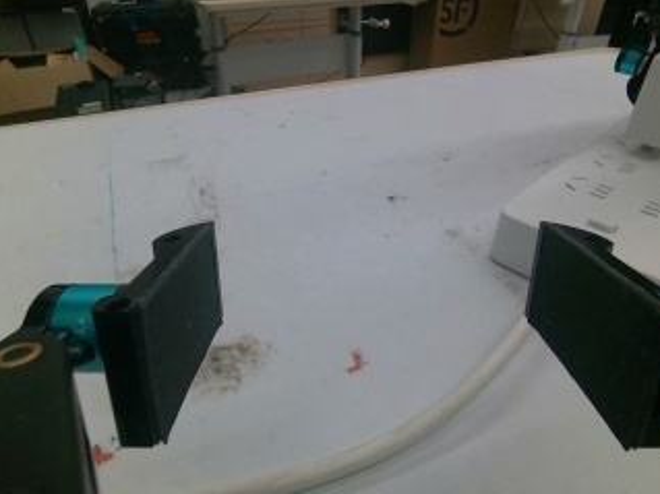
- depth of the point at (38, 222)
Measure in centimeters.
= 27.4
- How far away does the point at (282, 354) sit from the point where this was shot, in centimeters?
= 19.0
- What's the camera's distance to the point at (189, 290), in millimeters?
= 87
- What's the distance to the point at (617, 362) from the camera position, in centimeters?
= 7.7
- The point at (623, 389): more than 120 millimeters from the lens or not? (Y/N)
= N
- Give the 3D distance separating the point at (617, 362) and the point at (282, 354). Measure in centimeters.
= 13.5
